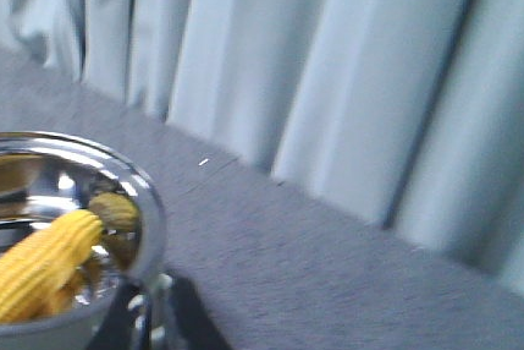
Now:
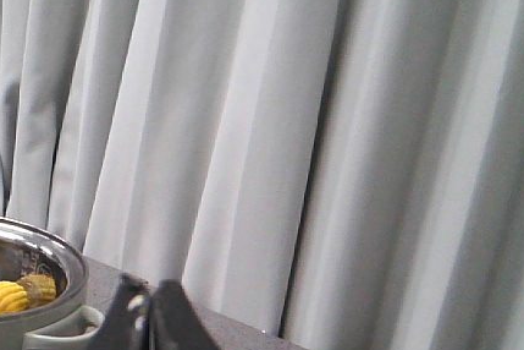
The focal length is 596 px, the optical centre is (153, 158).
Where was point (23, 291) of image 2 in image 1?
[97, 221]
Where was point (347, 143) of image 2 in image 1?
[510, 12]
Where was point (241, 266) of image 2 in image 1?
[350, 152]
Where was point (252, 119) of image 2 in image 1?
out of view
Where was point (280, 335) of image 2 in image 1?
[389, 224]
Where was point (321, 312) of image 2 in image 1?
[444, 208]
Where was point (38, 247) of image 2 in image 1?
[112, 177]
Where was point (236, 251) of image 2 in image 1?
[345, 136]
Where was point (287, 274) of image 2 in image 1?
[406, 162]
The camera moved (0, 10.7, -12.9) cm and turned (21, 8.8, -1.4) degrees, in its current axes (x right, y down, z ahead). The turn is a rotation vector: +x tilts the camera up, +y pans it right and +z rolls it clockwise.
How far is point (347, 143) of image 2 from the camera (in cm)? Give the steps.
Same point in image 1: (510, 12)
Lens distortion: small
Corrected for the turn = (510, 12) rotated by (-21, -8.8, 1.4) degrees = (390, 243)
Disparity in y = 243 - 143 = 100 px
Pixels from centre = 243 - 158 = 85 px
Depth = (focal length · move down - pixels from centre · move ahead) / disparity = (596 · 10.7 - 85 · (-12.9)) / 100 = (6377.2 - (-1096.5)) / 100 = 7473.7 / 100 = 74.7 cm
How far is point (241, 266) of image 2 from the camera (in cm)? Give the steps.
Same point in image 1: (350, 152)
Lens distortion: small
Corrected for the turn = (350, 152) rotated by (-21, -8.8, 1.4) degrees = (259, 380)
Disparity in y = 380 - 266 = 114 px
Pixels from centre = 380 - 158 = 222 px
Depth = (focal length · move down - pixels from centre · move ahead) / disparity = (596 · 10.7 - 222 · (-12.9)) / 114 = (6377.2 - (-2863.8)) / 114 = 9241 / 114 = 81.1 cm
